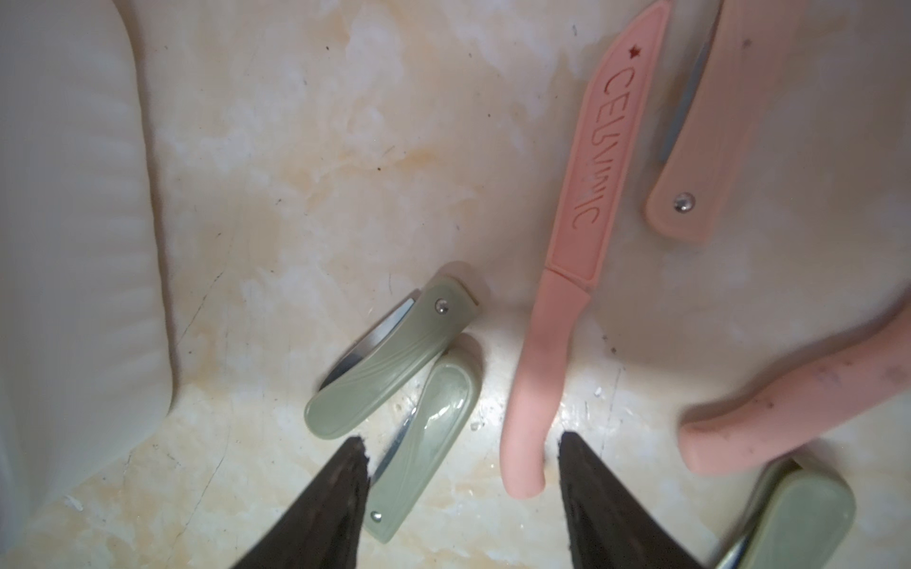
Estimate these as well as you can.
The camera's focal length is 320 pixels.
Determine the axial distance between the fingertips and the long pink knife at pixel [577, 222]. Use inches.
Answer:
around 1.9 in
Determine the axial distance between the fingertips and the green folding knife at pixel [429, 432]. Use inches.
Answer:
around 1.4 in
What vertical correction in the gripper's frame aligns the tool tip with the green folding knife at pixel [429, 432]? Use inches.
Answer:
down: 1.2 in
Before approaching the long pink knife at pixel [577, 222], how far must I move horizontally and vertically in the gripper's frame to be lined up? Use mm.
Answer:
right: 43 mm; up: 54 mm
